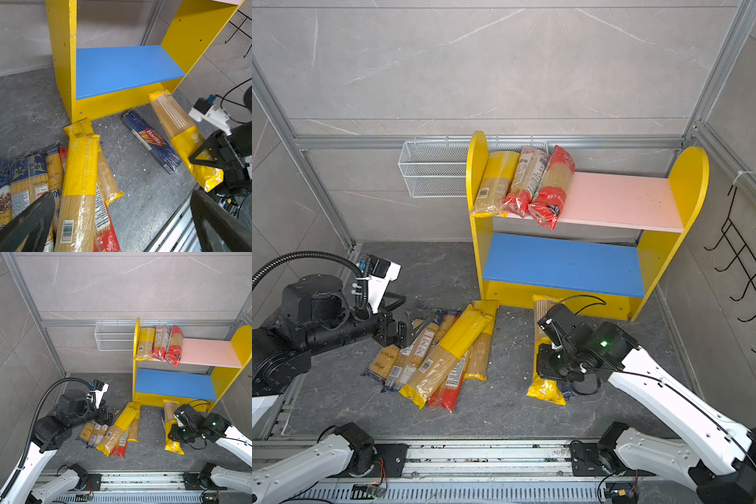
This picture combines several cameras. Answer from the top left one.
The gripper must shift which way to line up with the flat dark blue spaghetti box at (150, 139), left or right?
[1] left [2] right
2
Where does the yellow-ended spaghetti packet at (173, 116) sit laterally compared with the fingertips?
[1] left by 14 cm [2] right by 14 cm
2
